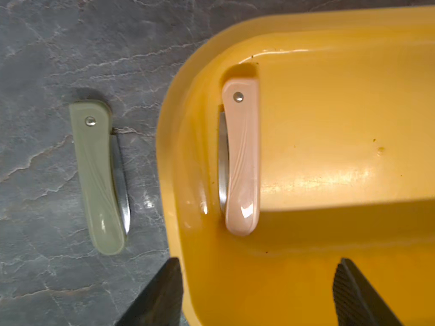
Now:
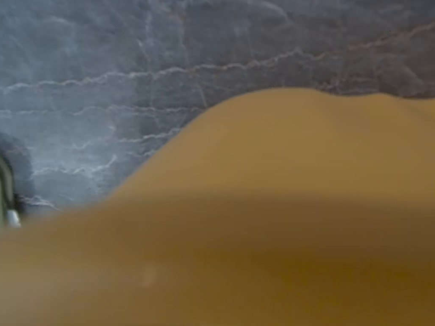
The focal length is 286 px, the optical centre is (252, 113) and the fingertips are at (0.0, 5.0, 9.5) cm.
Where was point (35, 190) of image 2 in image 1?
[125, 123]
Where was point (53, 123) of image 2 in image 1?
[139, 78]
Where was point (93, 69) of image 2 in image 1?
[164, 45]
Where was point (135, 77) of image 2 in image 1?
[186, 46]
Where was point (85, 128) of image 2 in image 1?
[158, 79]
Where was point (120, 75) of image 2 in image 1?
[178, 46]
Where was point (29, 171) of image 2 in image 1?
[122, 111]
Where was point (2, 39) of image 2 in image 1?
[114, 35]
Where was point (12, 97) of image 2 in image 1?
[117, 66]
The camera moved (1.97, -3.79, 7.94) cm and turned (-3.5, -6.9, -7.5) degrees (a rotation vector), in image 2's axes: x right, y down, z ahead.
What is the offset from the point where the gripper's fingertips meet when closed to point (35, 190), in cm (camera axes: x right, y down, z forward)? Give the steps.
Same point in image 1: (125, 123)
Lens distortion: small
With the camera's turn undone = (125, 123) rotated by (3.5, 6.9, 7.5) degrees = (165, 92)
Disparity in x = 165 - 35 = 130 px
Pixels from centre = 165 - 252 = -87 px
Depth = (focal length * move right - pixels from centre * move ahead) / disparity = (286 * 1.97 - (-87) * 7.94) / 130 = (563.42 - (-690.78)) / 130 = 1254.2 / 130 = 9.6 cm
Right of the camera: about -7.4 cm
Down from the camera: about 2.4 cm
From the fingertips = (right, down, depth) - fingertips = (-7.4, 2.4, 9.6) - (0.0, 5.0, 9.5) = (-7.4, -2.6, 0.1) cm
Between the fingers? no
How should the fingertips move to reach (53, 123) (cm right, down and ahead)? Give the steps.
Same point in image 1: (139, 78)
Lens distortion: small
With the camera's turn undone = (139, 78) rotated by (3.5, 6.9, 7.5) degrees = (183, 50)
Disparity in x = 183 - 53 = 130 px
Pixels from centre = 183 - 252 = -69 px
Depth = (focal length * move right - pixels from centre * move ahead) / disparity = (286 * 1.97 - (-69) * 7.94) / 130 = (563.42 - (-547.86)) / 130 = 1111.28 / 130 = 8.5 cm
Right of the camera = (x - centre x) * depth / focal length = (53 - 252) * 8.5 / 286 = -5.9 cm
Down from the camera = (y - centre y) * depth / focal length = (123 - 113) * 8.5 / 286 = 0.3 cm
From the fingertips = (right, down, depth) - fingertips = (-5.9, 0.3, 8.5) - (0.0, 5.0, 9.5) = (-5.9, -4.7, -1.0) cm
Between the fingers? no
